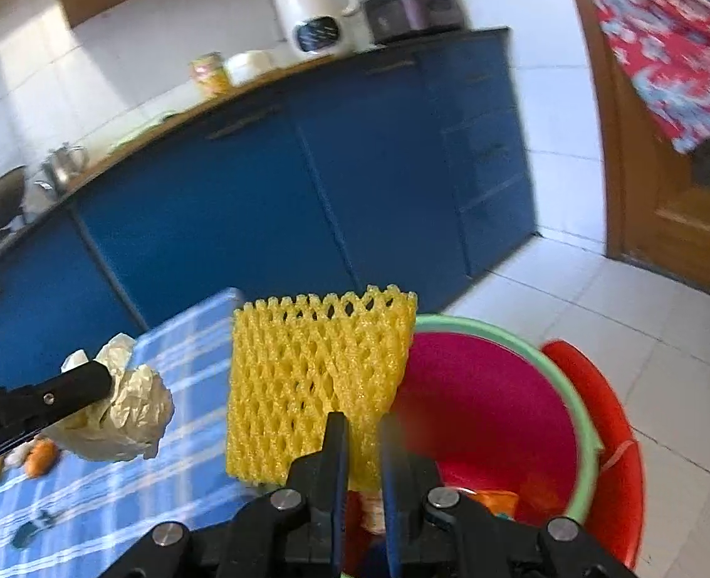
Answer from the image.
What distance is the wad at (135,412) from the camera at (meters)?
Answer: 0.156
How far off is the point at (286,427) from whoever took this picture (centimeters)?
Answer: 13.2
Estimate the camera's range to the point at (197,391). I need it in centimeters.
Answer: 34.4
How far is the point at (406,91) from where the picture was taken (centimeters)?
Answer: 87.3
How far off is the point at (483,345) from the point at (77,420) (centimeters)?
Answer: 30.9
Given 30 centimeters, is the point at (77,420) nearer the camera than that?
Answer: Yes
